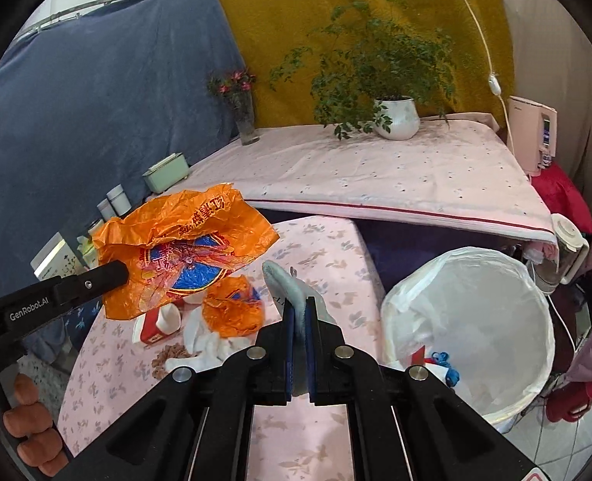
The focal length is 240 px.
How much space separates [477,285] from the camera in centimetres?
30.1

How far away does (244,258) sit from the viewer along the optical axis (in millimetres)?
188

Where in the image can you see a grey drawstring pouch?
(290,293)

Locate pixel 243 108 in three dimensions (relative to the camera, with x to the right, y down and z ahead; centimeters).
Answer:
(-26.8, -67.2, 106.7)

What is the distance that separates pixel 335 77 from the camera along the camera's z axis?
57.2 cm

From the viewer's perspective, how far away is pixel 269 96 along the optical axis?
1.08 metres

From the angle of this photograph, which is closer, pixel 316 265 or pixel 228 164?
pixel 316 265

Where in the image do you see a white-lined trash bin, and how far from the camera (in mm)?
[468, 328], 343 mm

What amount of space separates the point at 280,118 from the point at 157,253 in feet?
3.98

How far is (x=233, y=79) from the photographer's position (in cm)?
91.6

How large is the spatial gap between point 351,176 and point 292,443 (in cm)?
52.4

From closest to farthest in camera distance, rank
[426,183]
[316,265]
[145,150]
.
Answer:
[316,265]
[426,183]
[145,150]

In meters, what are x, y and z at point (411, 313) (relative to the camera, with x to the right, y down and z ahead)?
(0.174, 0.108, 0.317)

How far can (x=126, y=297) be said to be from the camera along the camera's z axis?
140 mm

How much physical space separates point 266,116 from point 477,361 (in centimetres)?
135.8

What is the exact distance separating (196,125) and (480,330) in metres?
1.38

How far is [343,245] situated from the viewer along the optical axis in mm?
418

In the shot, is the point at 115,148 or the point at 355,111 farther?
the point at 115,148

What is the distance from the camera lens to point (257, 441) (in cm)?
19.4
